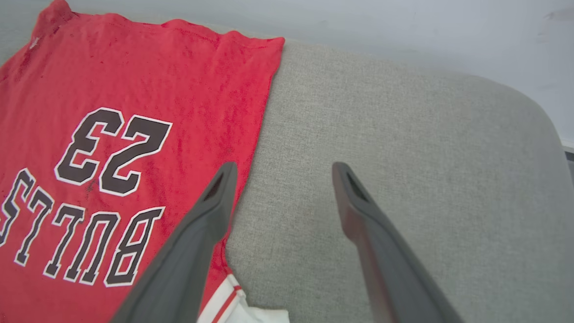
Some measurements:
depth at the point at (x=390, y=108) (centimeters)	27.1
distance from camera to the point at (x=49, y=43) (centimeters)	28.6
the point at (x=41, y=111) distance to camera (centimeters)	24.4
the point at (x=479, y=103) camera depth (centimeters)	28.7
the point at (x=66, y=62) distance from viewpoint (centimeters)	27.3
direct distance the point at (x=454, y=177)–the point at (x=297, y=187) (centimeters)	16.0
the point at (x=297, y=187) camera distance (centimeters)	22.8
